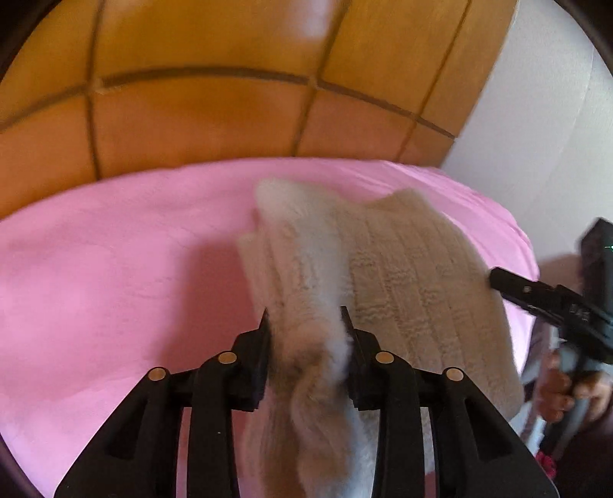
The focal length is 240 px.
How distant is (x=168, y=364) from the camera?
13.9 centimetres

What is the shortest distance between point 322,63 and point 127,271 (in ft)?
1.353

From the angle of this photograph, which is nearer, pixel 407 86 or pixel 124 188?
pixel 124 188

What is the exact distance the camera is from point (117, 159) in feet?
0.801

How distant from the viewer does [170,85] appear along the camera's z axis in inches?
8.48

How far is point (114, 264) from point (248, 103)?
0.295 meters

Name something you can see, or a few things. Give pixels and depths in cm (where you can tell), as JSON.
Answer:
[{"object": "pink bed", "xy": [115, 268], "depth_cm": 17.0}, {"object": "knit", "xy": [402, 276]}]

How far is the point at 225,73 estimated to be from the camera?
0.245 meters

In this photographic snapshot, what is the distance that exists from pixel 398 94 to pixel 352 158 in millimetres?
206

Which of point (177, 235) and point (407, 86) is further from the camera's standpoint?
point (407, 86)

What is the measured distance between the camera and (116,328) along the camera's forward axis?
0.450 ft

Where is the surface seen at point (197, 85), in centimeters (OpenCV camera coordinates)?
(-14.9, -23.6, 23.9)

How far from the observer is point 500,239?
46.4 cm

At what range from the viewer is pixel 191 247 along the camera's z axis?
218 mm

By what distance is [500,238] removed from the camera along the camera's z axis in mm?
469

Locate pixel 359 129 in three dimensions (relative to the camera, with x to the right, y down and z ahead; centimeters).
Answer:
(12.5, -28.4, 46.7)

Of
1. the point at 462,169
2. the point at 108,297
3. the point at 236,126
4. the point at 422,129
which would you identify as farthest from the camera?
the point at 462,169

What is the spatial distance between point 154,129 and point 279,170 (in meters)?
0.221
